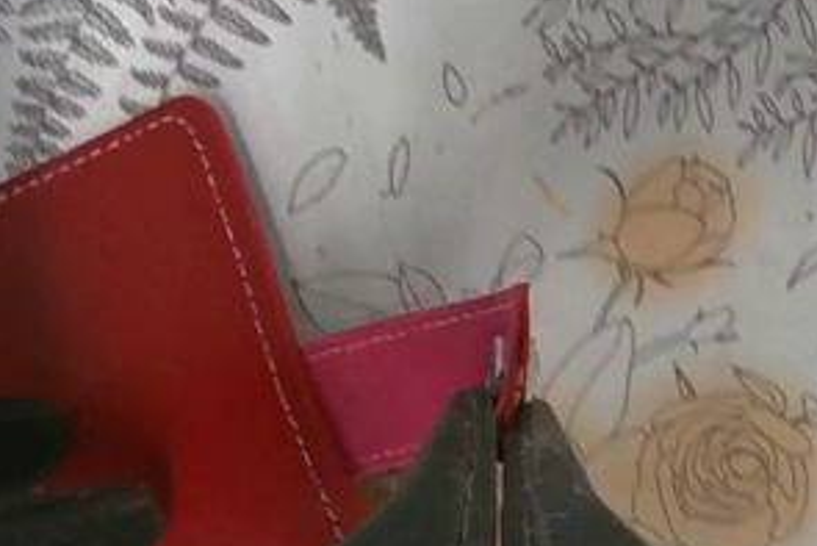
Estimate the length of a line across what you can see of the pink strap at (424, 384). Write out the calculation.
True span ~ 3.3 cm
Edge pixels: (324, 413), (524, 357)
Apparent span = sqrt((524 - 324)**2 + (413 - 357)**2) = 208 px
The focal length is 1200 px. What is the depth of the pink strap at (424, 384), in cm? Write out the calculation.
Depth = focal length * true span / apparent span = 1200 * 3.3 / 208 = 19.0 cm
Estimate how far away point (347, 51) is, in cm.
18.7
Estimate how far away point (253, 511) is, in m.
0.191
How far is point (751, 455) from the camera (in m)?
0.184
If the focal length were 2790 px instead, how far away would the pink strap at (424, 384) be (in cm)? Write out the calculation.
Depth = focal length * true span / apparent span = 2790 * 3.3 / 208 = 44.3 cm
